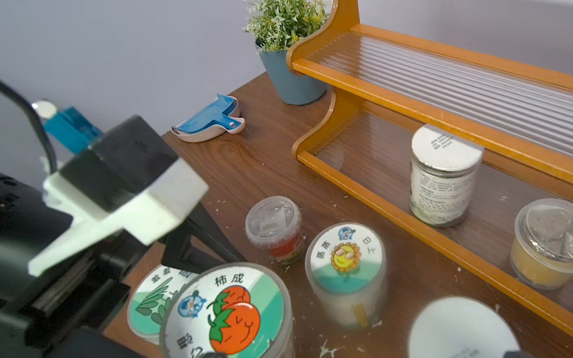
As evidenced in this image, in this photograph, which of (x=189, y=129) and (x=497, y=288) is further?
(x=189, y=129)

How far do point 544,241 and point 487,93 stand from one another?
0.163 m

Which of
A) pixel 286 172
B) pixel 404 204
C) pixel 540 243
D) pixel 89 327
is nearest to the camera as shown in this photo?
pixel 89 327

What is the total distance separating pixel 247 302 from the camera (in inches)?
8.71

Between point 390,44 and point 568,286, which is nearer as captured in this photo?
point 568,286

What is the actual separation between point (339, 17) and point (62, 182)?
17.09 inches

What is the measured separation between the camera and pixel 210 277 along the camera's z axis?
0.790ft

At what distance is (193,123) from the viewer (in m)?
0.706

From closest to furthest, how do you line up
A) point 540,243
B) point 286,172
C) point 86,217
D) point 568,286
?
point 86,217 < point 540,243 < point 568,286 < point 286,172

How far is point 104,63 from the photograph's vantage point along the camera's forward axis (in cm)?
66.9

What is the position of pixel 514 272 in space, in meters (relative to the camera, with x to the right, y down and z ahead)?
(0.274, 0.105, 0.302)

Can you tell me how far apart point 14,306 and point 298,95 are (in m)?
0.552

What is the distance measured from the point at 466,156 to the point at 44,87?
711mm

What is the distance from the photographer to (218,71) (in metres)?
0.782

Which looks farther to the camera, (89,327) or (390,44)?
(390,44)

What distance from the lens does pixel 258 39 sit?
0.628 metres

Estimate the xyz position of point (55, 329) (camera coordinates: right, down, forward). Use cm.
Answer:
(-11.8, 7.6, 18.4)

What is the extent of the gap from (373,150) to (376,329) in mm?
300

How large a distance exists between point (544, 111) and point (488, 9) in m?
0.300

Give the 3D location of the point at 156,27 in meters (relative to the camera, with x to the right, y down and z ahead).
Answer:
(-0.245, -0.278, 0.686)

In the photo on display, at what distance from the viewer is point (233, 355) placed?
0.196 metres

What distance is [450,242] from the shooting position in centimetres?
34.1

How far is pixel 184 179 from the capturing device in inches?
6.48
